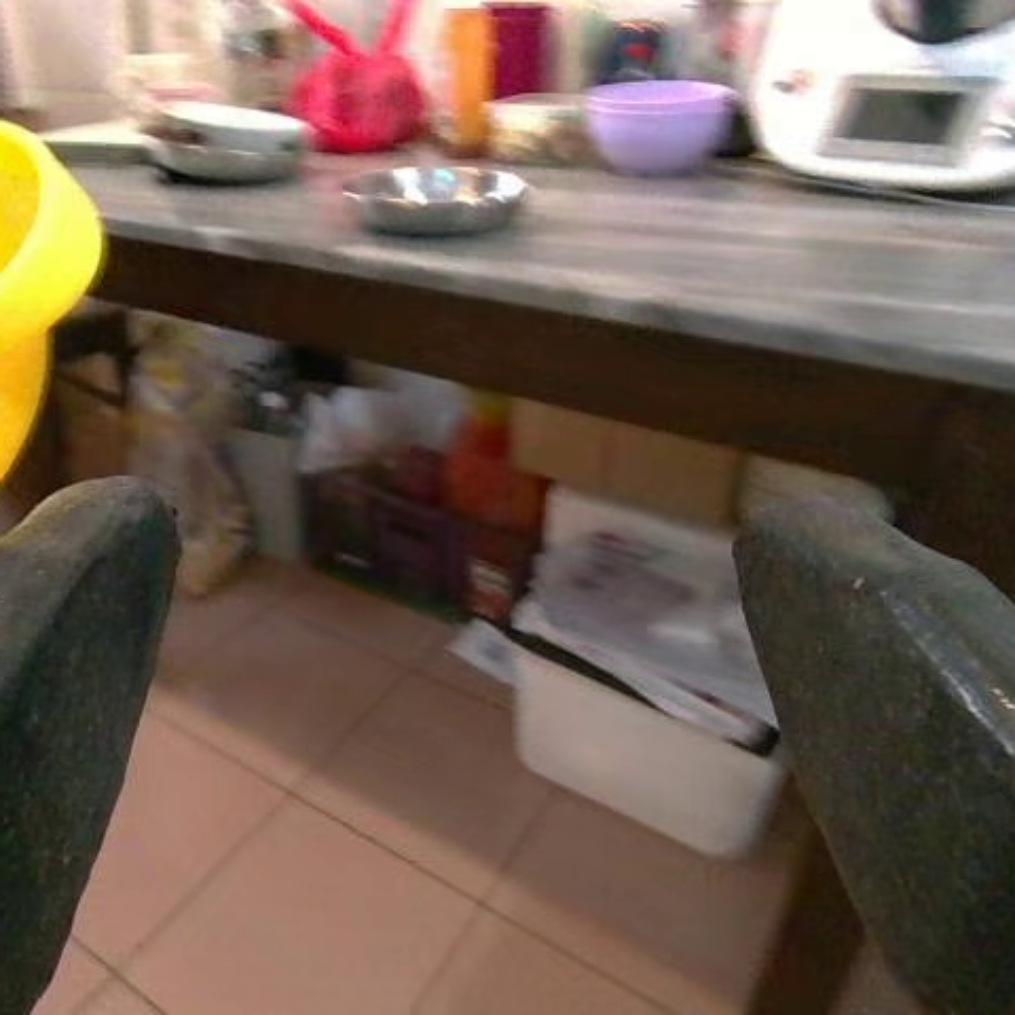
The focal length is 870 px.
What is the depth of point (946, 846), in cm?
6.4
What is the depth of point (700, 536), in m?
1.058
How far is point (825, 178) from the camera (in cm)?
80.7
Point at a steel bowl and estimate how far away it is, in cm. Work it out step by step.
Location: (421, 206)
Edge pixels: (349, 201), (521, 201)
Apparent size = 521 - 349 = 172 px
True size ≈ 13.2 cm
Depth = focal length × true size / apparent size = 870 × 13.2 / 172 = 66.8 cm
